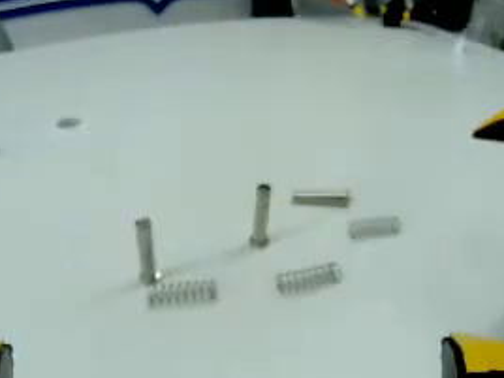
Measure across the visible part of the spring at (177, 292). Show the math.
True size ≈ 5.3 cm
Opposite edges: (148, 295), (218, 290)
Size in the image = √((218 − 148)² + (295 − 290)²) = 70 px
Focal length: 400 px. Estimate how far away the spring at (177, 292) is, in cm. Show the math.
Distance from the camera = focal length × true size ÷ size in the image = 400 × 5.3 ÷ 70 = 30.3 cm
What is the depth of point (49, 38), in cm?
202.7
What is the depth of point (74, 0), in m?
2.004
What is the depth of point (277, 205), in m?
0.394
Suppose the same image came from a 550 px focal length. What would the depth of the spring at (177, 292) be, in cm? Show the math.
Distance from the camera = focal length × true size ÷ size in the image = 550 × 5.3 ÷ 70 = 41.6 cm
